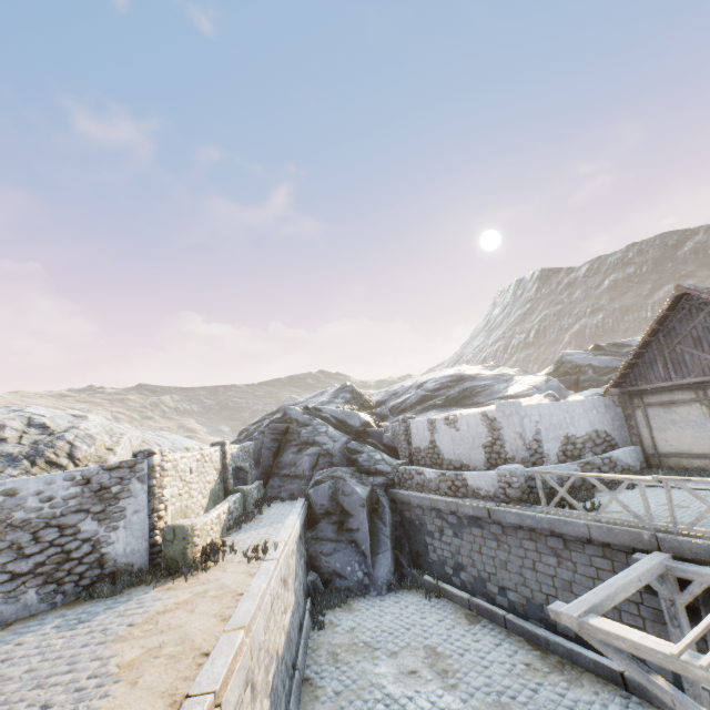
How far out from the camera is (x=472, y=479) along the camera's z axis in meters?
12.4

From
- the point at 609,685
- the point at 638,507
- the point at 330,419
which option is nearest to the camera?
the point at 609,685

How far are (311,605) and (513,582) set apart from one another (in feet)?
23.3

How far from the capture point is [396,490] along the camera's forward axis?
630 inches

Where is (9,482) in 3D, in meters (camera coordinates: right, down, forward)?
(-7.87, 2.89, 8.09)

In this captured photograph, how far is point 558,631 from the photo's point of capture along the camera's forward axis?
362 inches

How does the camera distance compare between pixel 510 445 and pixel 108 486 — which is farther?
pixel 510 445

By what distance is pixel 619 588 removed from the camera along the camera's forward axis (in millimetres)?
6059

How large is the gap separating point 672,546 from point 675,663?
12.2 feet

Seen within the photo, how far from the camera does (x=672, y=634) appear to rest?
22.0 ft

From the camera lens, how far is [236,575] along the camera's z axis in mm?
8453

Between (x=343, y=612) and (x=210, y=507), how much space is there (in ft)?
20.3

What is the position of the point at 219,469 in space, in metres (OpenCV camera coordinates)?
(-5.78, 4.88, 15.09)

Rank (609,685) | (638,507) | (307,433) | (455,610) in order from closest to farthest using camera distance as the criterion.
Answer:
(609,685)
(638,507)
(455,610)
(307,433)

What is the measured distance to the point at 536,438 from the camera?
1220cm

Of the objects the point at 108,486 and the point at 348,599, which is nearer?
the point at 108,486

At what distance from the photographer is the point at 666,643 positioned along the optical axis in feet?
15.5

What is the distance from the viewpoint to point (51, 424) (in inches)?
661

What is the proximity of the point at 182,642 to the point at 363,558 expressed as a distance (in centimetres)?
991

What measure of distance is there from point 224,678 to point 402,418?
1330 centimetres

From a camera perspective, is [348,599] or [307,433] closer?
[348,599]

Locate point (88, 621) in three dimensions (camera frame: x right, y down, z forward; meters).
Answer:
(-5.30, 5.30, 7.06)

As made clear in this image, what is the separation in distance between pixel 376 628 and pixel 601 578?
684 cm
